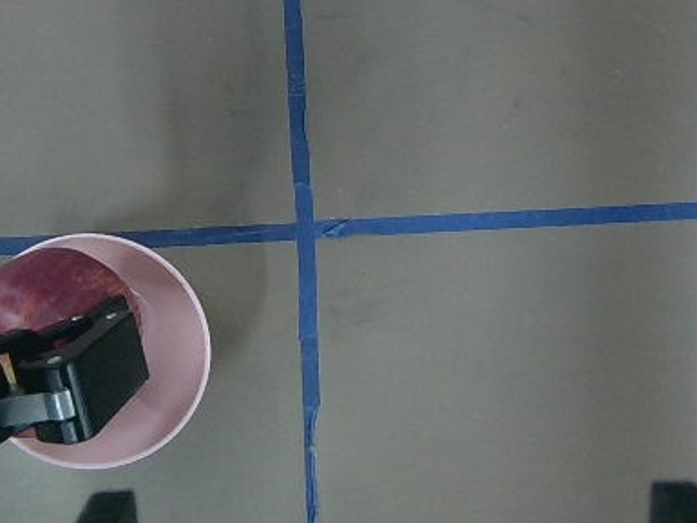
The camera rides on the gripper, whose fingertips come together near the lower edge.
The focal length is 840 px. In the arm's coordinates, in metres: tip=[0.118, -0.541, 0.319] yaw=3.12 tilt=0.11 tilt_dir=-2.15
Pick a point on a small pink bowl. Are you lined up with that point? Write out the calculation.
Small pink bowl: pixel (174, 332)
Spot straight below the gripper: (319, 300)
Offset right in the image ≈ -0.081 m
Offset up in the image ≈ -0.013 m
Image right, in the arm's axes = (cos(yaw), sin(yaw)) = (cos(3.12), sin(3.12)) = (-1.000, 0.022)
Image up, in the arm's axes = (-sin(yaw), cos(yaw)) = (-0.022, -1.000)
Move = offset right * image right + offset up * image up = -0.081 * (-1.000, 0.022) + (-0.013) * (-0.022, -1.000) = (0.081, 0.011) m
New position = tip + move = (0.118, -0.541) + (0.081, 0.011) = (0.199, -0.530) m
Distance to move = sqrt(0.081^2 + 0.011^2) = 0.082 m
Lined up (within 0.02 m)? 0.082 >= 0.02, so no
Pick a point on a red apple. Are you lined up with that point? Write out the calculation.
Red apple: pixel (46, 286)
Spot straight below the gripper: (319, 300)
Offset right in the image ≈ -0.123 m
Offset up in the image ≈ 0.023 m
Image right, in the arm's axes = (cos(yaw), sin(yaw)) = (cos(3.12), sin(3.12)) = (-1.000, 0.022)
Image up, in the arm's axes = (-sin(yaw), cos(yaw)) = (-0.022, -1.000)
Move = offset right * image right + offset up * image up = -0.123 * (-1.000, 0.022) + 0.023 * (-0.022, -1.000) = (0.122, -0.026) m
New position = tip + move = (0.118, -0.541) + (0.122, -0.026) = (0.240, -0.567) m
Distance to move = sqrt(0.122^2 + (-0.026)^2) = 0.125 m
Lined up (within 0.02 m)? 0.125 >= 0.02, so no
